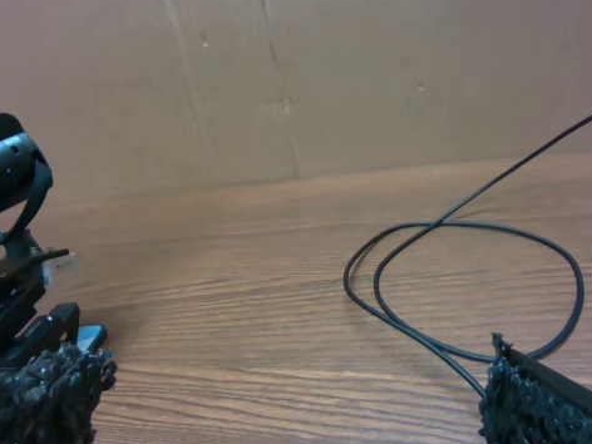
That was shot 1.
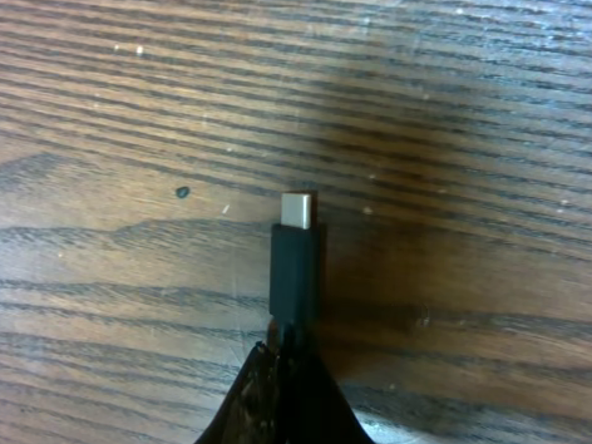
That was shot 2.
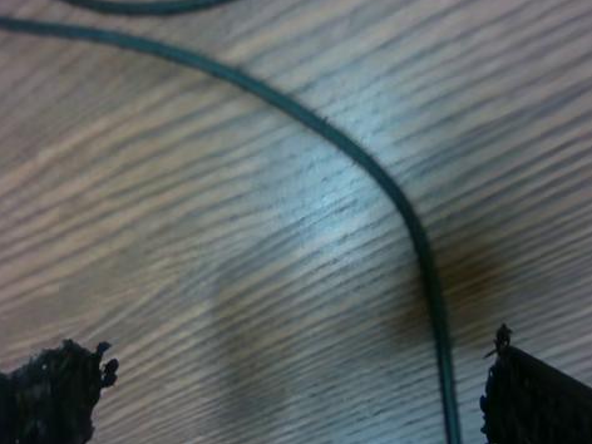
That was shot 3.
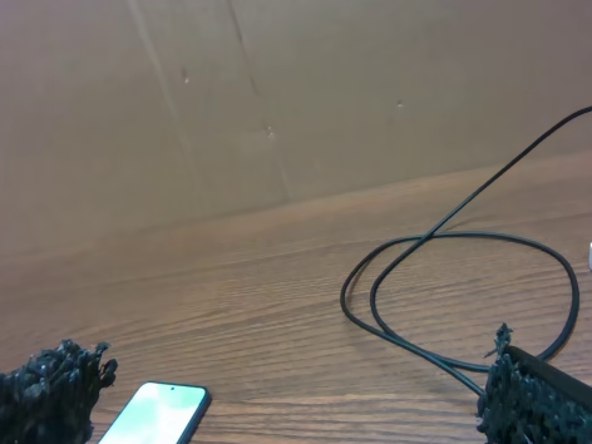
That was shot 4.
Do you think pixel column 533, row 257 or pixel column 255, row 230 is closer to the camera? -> pixel column 533, row 257
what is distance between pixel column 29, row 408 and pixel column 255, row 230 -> 21.0 inches
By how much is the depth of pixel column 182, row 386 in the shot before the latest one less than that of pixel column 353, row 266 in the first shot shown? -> 10.3 inches
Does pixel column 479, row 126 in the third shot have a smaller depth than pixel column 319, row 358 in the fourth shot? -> yes
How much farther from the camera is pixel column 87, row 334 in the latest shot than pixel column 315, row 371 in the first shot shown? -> 6.6 inches
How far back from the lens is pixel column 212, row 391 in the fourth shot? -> 13.5 inches
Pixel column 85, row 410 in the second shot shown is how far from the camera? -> 4.7 inches
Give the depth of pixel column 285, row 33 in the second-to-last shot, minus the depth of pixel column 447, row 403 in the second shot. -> 2.2 inches
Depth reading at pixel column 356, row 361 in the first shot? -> 12.3 inches
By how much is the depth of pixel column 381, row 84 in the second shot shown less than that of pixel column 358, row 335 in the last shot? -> 10.8 inches
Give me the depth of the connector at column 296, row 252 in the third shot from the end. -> 3.1 inches
